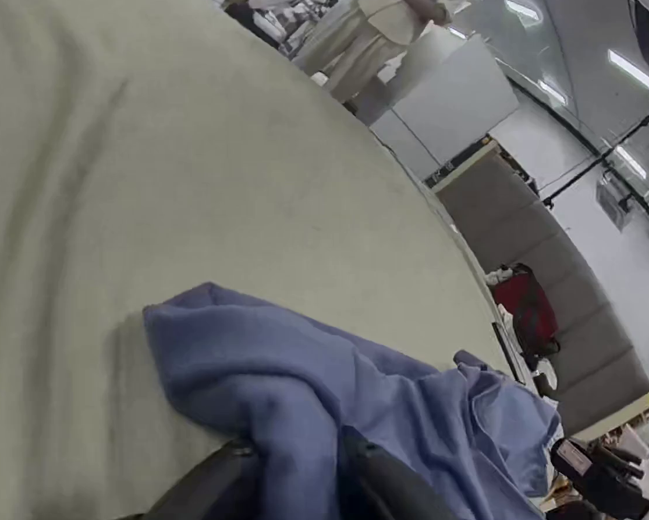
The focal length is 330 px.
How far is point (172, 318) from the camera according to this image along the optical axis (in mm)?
100

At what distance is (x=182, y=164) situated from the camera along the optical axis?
0.596ft

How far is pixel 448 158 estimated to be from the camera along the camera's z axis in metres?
3.484

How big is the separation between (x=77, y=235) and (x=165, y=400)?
0.230 feet

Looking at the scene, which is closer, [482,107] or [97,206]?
[97,206]

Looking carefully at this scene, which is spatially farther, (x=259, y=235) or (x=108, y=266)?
(x=259, y=235)

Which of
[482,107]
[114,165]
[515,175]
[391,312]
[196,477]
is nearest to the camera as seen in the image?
[196,477]

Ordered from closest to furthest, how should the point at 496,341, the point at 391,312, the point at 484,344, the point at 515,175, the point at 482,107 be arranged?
the point at 391,312
the point at 484,344
the point at 496,341
the point at 515,175
the point at 482,107

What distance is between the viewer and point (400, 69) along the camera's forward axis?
3.188 meters

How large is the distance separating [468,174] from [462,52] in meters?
2.175

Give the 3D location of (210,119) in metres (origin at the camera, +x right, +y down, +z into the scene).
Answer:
(-0.091, -0.117, 0.248)

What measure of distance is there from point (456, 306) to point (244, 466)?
0.487 m

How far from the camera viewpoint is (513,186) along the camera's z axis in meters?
1.179

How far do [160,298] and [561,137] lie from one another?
8241 mm

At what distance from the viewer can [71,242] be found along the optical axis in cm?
9.9

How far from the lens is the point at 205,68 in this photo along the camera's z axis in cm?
31.7

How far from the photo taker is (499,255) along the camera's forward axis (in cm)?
113.2

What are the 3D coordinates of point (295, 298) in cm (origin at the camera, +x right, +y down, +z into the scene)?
(-1.6, 2.2, 18.9)

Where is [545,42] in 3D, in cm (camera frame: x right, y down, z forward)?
(504.9, -505.8, 547.3)

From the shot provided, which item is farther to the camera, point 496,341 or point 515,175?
point 515,175

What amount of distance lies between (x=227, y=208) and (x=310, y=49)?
4.912 ft

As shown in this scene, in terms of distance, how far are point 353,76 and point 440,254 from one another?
1.130 m

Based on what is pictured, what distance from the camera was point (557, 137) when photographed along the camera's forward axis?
5.888m
